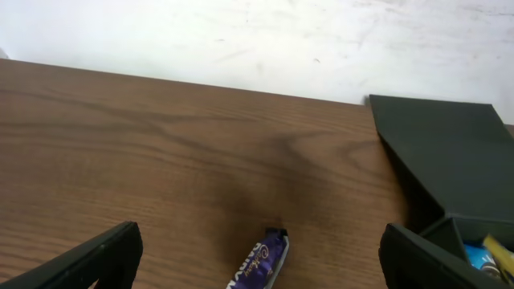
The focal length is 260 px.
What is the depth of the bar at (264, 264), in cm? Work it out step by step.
Actual size ≈ 3.2 cm
Edges: (249, 254), (277, 274)
Apparent size = sqrt((277 - 249)^2 + (274 - 254)^2) = 34 px
Depth = focal length * actual size / apparent size = 260 * 3.2 / 34 = 24.5 cm
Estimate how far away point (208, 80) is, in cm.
46.6
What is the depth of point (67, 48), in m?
0.462
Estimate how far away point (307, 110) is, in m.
0.407
